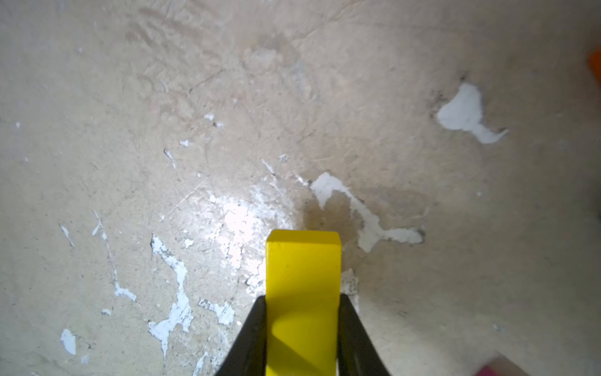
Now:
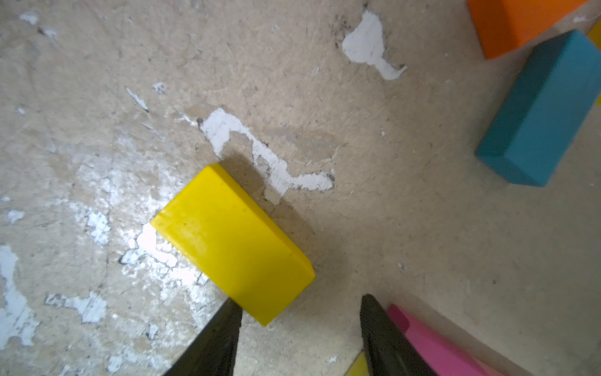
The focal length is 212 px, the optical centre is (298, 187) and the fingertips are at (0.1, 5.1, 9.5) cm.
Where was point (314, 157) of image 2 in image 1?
[405, 213]
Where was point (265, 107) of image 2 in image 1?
[363, 171]
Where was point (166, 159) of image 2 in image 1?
[283, 210]
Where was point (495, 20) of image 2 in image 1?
out of view
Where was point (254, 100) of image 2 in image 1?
[354, 165]
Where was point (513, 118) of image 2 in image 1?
out of view
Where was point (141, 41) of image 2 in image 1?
[273, 126]
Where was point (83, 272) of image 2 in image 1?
[222, 287]
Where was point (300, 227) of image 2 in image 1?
[389, 274]
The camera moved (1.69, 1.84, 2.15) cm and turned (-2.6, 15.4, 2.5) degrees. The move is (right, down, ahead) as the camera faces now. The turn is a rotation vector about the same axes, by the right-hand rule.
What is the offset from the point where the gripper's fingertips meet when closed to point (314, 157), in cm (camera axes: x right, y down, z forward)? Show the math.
Same point in image 1: (405, 213)
Lens distortion: small
Without the rotation = (405, 213) rotated by (2.6, -15.4, -2.5) degrees = (341, 198)
Shift in y = 198 − 157 = 41 px
Pixels from centre = 198 − 187 = 11 px
Depth = (focal length × move down − pixels from centre × move ahead) / shift = (212 × 1.84 − 11 × 2.15) / 41 = (390.08 − 23.65) / 41 = 366.43 / 41 = 8.9 cm
Right of the camera = (x − centre x) × depth / focal length = (314 − 298) × 8.9 / 212 = 0.7 cm
Down from the camera = (y − centre y) × depth / focal length = (157 − 187) × 8.9 / 212 = -1.3 cm
From the fingertips = (right, down, depth) − fingertips = (0.7, -1.3, 8.9) − (0.1, 5.1, 9.5) = (0.6, -6.4, -0.6) cm
Is that point where the fingertips would close? no
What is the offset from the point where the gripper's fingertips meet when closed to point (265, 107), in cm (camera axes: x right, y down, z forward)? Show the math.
Same point in image 1: (363, 171)
Lens distortion: small, but non-square pixels can throw off triangulation
Depth by eye ≈ 9.1 cm
Right of the camera ≈ -1.4 cm
Down from the camera ≈ -3.2 cm
From the fingertips = (right, down, depth) − fingertips = (-1.4, -3.2, 9.1) − (0.1, 5.1, 9.5) = (-1.5, -8.3, -0.4) cm
Is that point where the fingertips would close? no
